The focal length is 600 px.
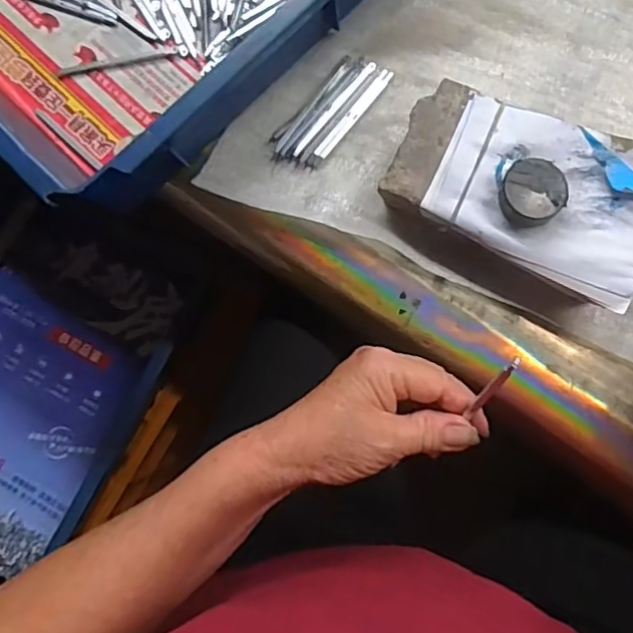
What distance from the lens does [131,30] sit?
17.20 inches

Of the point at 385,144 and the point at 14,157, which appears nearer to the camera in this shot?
the point at 14,157

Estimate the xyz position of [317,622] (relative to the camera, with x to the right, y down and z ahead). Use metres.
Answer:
(0.004, 0.129, 0.300)

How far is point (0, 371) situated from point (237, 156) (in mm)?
429

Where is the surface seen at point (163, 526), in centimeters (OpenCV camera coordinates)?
(-7.1, 9.7, 33.4)

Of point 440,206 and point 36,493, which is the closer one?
point 440,206

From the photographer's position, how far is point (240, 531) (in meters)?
0.352

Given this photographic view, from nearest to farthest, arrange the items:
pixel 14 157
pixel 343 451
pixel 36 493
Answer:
pixel 343 451 → pixel 14 157 → pixel 36 493

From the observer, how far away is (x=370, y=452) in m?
0.328

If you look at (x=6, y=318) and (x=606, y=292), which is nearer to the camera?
(x=606, y=292)

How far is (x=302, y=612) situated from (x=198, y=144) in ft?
0.896

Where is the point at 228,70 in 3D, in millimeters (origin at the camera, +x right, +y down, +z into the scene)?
(-53, -150, 355)

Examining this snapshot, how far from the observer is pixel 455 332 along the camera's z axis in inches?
15.80

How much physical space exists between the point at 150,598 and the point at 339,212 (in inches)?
9.10

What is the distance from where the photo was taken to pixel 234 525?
0.345m

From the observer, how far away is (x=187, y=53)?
17.03 inches

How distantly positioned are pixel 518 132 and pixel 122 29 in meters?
0.301

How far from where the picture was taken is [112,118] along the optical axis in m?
0.435

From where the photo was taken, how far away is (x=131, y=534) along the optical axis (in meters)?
0.338

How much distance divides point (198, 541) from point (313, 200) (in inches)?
8.16

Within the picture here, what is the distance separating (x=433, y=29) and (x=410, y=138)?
10.2cm

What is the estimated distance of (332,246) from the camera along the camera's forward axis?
41.5cm

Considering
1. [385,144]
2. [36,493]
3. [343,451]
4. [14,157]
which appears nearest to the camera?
[343,451]
